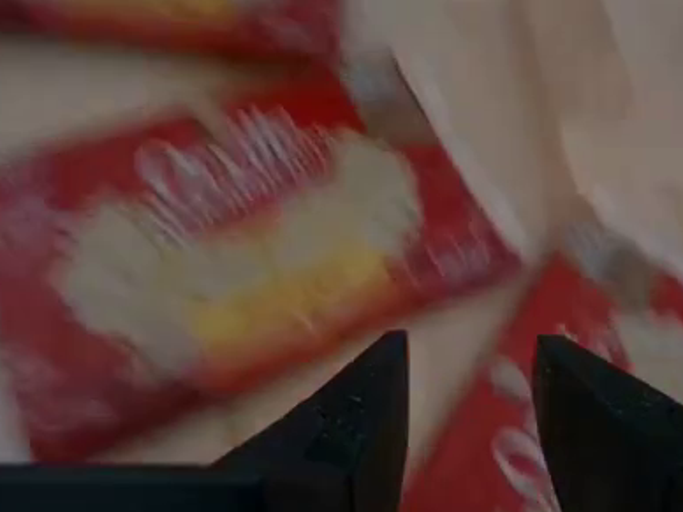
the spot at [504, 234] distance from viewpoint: 215 mm
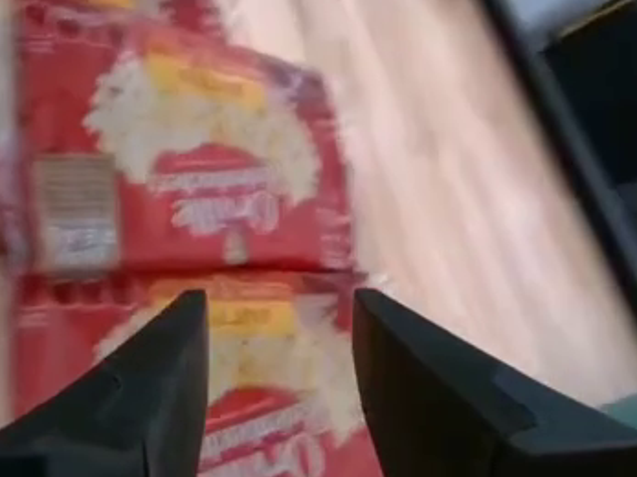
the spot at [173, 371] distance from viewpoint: 72 mm
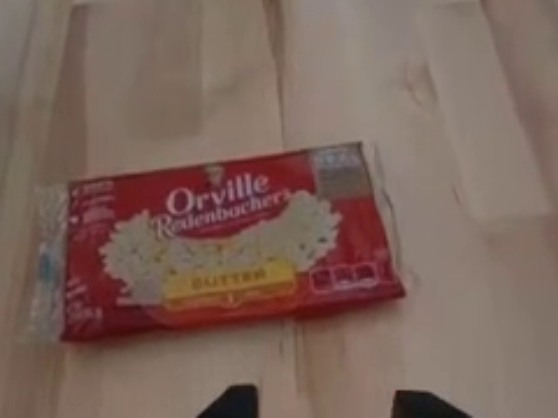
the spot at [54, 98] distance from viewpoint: 473 mm
